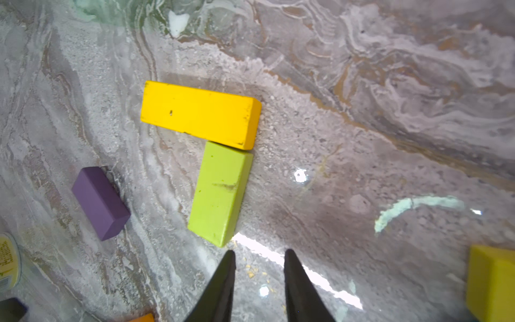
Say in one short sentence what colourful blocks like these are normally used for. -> They are normally used for stacking and building things in play.
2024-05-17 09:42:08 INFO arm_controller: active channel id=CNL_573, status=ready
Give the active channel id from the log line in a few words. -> CNL_573
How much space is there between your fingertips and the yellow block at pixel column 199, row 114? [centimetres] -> 9.0 cm
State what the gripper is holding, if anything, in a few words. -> Nothing
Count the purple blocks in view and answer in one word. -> One
